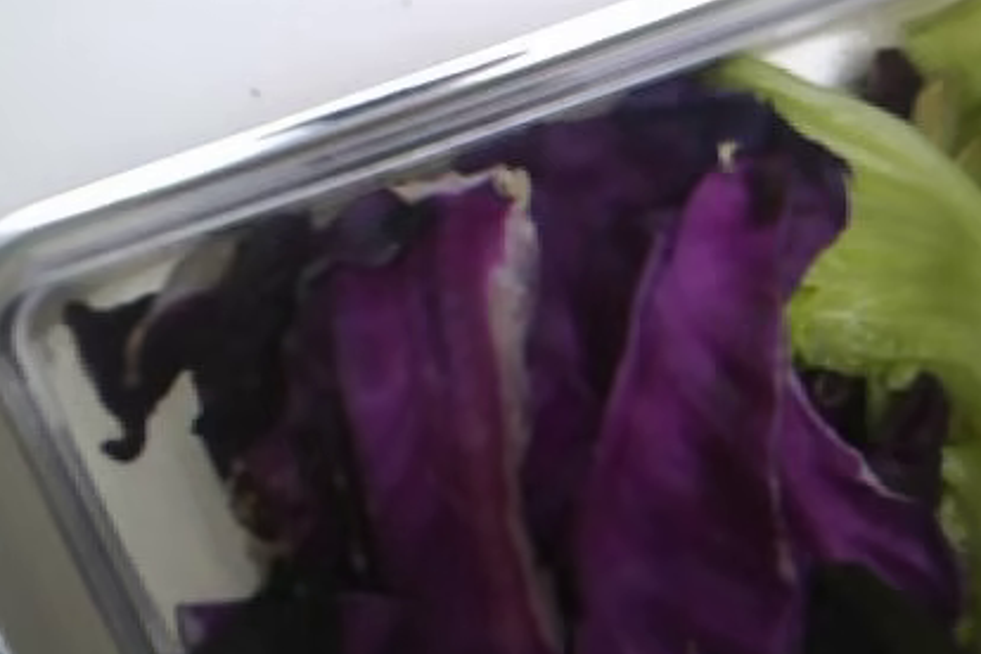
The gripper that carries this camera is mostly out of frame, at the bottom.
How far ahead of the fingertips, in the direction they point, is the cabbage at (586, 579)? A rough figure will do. 1 inch
